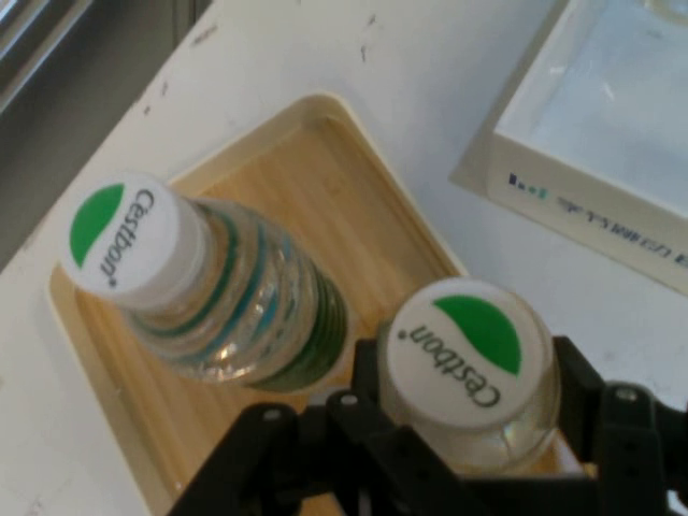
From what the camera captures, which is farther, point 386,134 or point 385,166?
point 386,134

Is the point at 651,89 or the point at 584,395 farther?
the point at 651,89

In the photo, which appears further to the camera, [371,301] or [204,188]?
[204,188]

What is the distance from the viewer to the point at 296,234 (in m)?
0.349

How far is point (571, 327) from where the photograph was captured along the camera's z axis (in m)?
0.312

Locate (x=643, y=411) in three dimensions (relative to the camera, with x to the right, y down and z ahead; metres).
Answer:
(0.060, 0.031, 0.133)

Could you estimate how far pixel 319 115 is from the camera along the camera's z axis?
0.360 m

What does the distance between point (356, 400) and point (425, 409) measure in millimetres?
30

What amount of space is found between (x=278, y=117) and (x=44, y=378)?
192 millimetres

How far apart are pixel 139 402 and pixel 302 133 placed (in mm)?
169

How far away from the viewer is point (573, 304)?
315 mm

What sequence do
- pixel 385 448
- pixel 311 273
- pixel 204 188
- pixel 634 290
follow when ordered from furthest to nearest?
1. pixel 204 188
2. pixel 634 290
3. pixel 311 273
4. pixel 385 448

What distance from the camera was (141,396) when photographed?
0.343m

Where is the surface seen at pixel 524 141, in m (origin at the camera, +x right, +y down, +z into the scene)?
(0.071, -0.046, 0.259)

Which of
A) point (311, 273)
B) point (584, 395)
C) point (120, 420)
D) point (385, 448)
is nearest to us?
point (385, 448)

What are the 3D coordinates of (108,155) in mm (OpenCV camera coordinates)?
(-140, -60, 387)

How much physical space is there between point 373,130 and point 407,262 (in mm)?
79

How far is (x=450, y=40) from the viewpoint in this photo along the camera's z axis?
36.2 cm

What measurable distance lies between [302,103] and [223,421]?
0.172m

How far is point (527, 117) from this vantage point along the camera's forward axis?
0.299 metres

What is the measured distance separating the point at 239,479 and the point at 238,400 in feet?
0.743

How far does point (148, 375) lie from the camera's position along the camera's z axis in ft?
1.131

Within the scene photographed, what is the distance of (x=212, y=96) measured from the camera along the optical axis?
0.383 m
